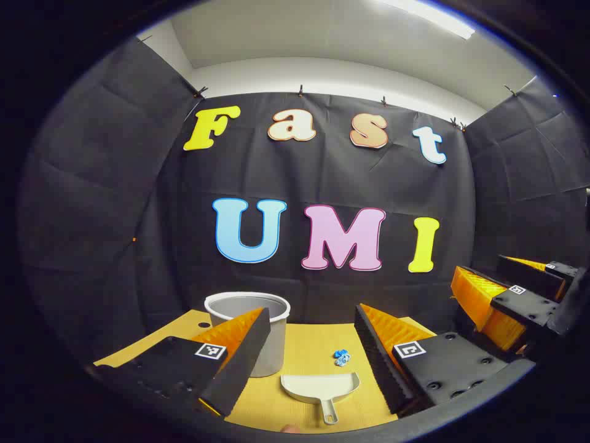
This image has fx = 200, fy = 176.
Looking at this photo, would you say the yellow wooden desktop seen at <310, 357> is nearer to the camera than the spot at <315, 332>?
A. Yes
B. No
A

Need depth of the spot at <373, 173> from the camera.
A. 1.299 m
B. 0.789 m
B

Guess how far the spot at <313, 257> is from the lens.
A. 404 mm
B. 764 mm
B

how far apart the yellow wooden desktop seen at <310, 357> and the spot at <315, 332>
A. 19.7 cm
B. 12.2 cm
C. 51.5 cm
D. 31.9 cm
A

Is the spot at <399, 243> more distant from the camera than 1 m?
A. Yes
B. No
B

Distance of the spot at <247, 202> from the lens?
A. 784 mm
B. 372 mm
A

